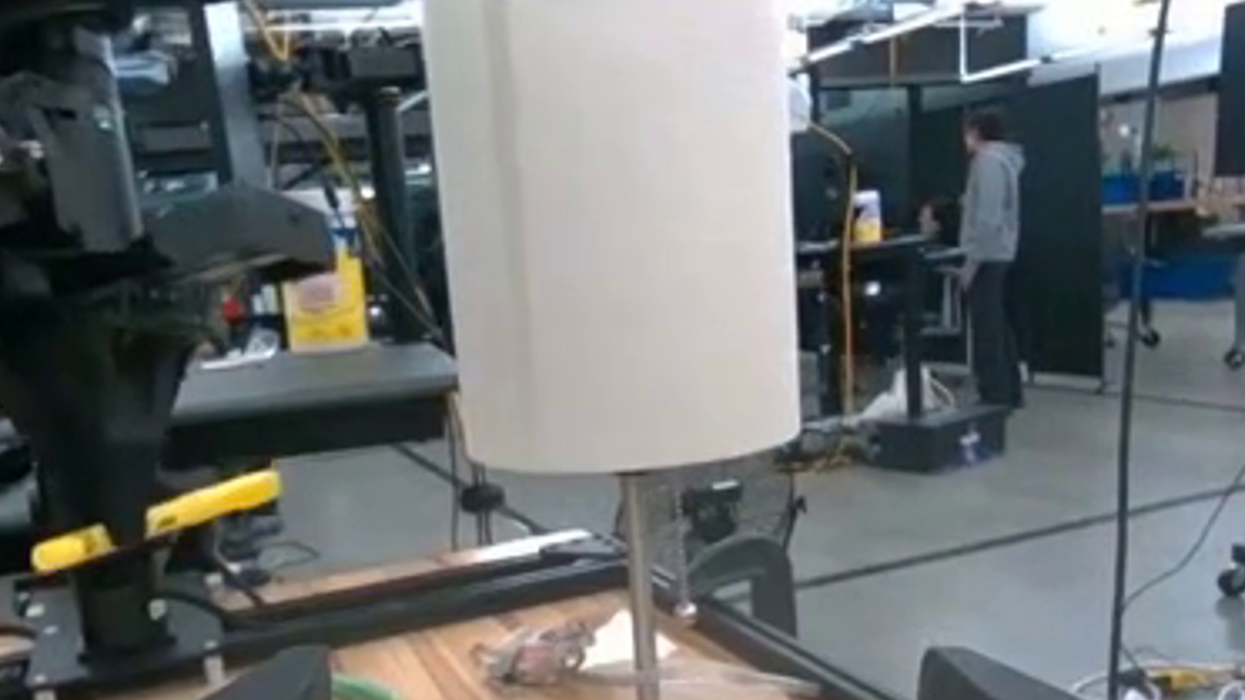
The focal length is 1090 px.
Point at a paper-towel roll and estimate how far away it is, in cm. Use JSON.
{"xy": [610, 105], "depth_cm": 39.6}
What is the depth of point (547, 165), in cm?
40.2
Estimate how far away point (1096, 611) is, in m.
3.062
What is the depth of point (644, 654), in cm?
54.0
